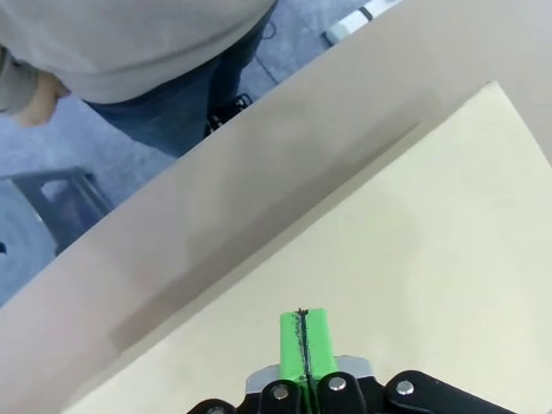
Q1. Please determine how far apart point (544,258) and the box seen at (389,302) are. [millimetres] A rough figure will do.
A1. Looks like 106 mm.

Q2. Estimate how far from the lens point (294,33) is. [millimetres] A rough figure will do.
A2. The depth is 1230 mm.

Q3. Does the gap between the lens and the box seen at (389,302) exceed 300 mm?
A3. nope

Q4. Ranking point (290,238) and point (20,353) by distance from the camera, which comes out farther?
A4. Point (20,353), I'd say.

